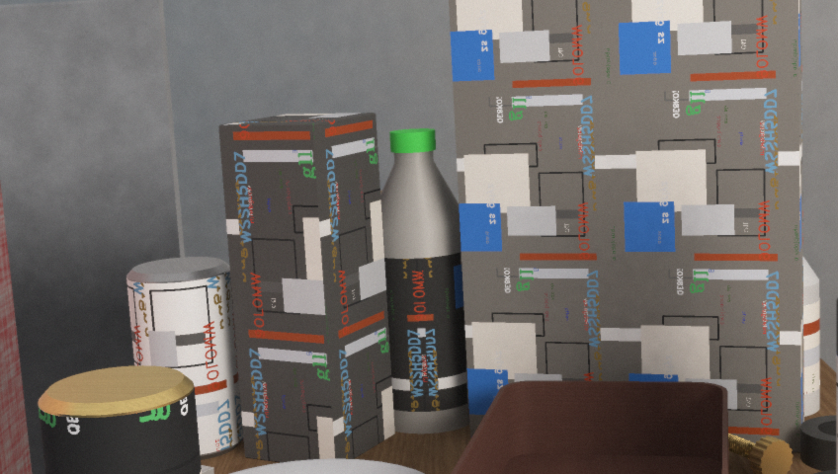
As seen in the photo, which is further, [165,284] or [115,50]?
[115,50]

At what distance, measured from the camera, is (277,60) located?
11.583 feet

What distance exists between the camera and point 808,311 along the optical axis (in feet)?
2.79

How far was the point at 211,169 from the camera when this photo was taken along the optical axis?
3.63m

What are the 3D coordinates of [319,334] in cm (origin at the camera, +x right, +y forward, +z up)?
(-6.0, 79.5, -5.9)

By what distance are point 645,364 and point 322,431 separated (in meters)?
0.20

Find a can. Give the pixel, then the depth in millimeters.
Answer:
(192, 339), 824 millimeters

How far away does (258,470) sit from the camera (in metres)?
0.75

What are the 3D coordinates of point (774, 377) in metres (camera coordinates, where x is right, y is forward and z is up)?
(0.212, 0.789, -0.084)

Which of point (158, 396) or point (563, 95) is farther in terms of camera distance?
point (563, 95)

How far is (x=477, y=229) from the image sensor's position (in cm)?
82.8

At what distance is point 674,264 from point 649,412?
0.296ft

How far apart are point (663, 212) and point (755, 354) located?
10.1 centimetres

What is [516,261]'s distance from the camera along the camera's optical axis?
0.82 meters

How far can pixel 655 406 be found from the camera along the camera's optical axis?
2.583ft

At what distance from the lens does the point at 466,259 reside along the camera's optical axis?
2.736 feet

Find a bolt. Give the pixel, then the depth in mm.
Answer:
(763,453), 742 mm

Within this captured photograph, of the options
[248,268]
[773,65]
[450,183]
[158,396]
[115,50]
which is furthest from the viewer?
[450,183]

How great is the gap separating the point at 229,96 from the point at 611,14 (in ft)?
9.45
